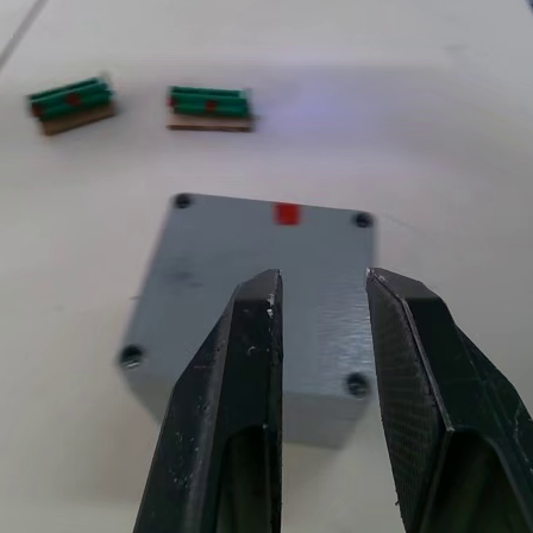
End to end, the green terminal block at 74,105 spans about 45mm.
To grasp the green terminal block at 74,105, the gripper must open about 24mm.
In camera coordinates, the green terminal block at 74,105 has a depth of 266mm.
